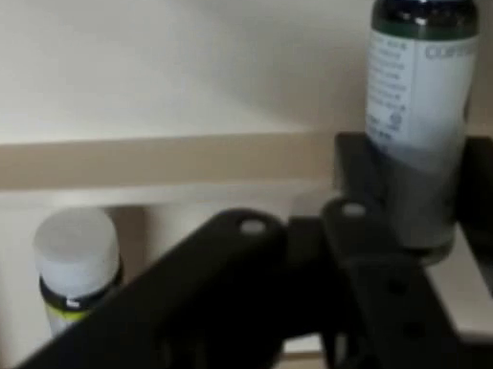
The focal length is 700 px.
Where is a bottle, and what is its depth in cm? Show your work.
Position in the image: (426, 15)
Endpoints: (366, 87), (467, 96)
Span in the image = √((467 − 366)² + (96 − 87)²) = 101 px
Physical span ≈ 2.3 cm
Distance = focal length × physical span ÷ span in the image = 700 × 2.3 ÷ 101 = 15.9 cm
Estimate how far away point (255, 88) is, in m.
0.210
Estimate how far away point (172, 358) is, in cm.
9.4
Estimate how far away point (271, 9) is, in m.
0.201
